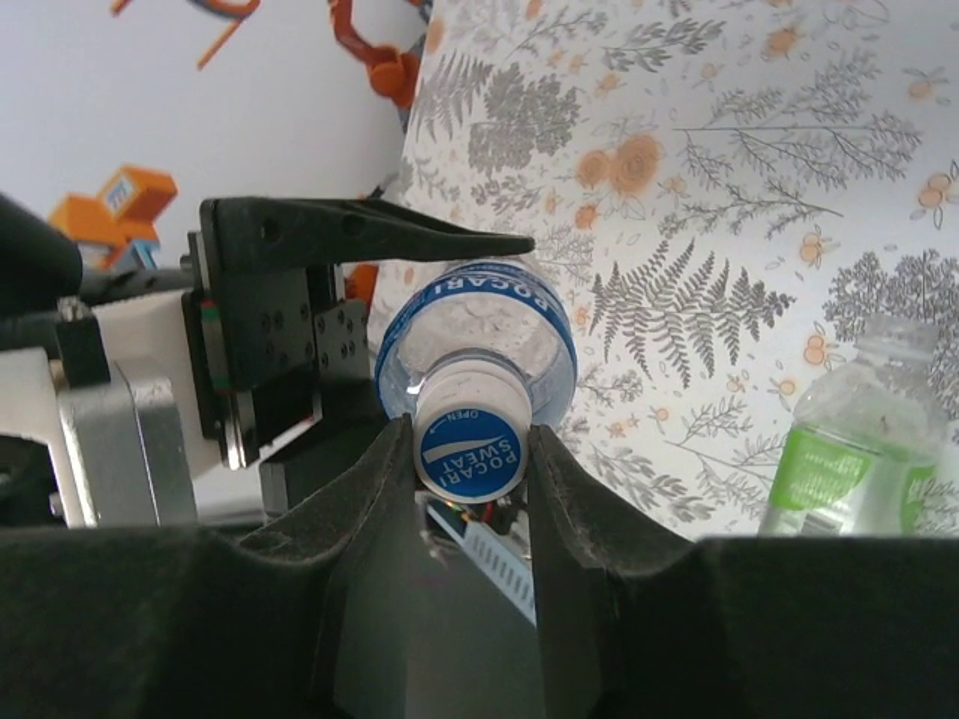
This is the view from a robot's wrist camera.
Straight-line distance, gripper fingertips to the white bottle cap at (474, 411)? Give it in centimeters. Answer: Close to 1.3 cm.
